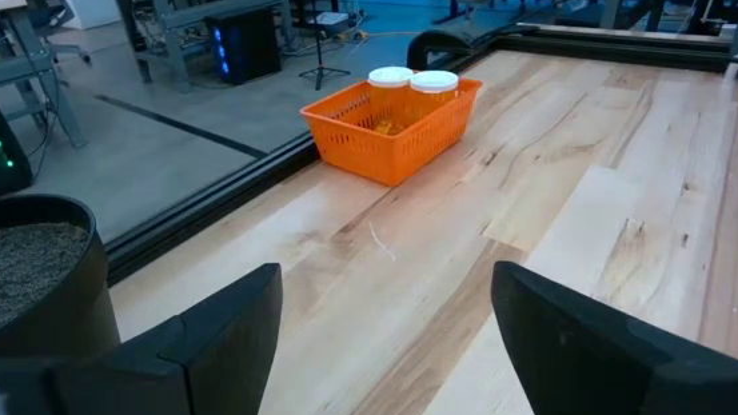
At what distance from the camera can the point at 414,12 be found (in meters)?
4.417

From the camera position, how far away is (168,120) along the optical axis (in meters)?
2.685

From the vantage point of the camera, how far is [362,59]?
3481 mm

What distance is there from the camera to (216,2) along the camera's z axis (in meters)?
3.047

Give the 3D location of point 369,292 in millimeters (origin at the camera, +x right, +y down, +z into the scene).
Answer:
(0, 56, 282)

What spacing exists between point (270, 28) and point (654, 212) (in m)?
3.308

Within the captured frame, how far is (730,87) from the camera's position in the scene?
525 mm

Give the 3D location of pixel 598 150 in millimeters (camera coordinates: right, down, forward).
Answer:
(219, -55, 421)

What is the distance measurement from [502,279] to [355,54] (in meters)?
3.729

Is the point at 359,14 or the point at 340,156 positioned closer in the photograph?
the point at 340,156

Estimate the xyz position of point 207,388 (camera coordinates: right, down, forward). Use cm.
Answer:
(-2.5, 2.8, 6.5)

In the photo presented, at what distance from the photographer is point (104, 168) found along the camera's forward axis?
2207 millimetres

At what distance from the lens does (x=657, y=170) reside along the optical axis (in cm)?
38.6

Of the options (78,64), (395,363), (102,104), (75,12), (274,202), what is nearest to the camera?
(395,363)

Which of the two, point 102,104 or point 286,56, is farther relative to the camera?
point 286,56

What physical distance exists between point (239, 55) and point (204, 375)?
11.048 feet

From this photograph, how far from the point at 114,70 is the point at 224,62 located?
50.70 inches

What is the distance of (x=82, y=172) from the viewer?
2.196 meters

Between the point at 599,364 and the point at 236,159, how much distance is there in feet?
7.442

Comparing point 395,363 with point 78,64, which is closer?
point 395,363

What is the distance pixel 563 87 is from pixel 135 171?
84.88 inches

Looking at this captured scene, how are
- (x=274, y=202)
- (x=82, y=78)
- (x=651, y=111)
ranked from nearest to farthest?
(x=274, y=202) < (x=651, y=111) < (x=82, y=78)

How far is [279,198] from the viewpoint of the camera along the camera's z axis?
1.253 ft
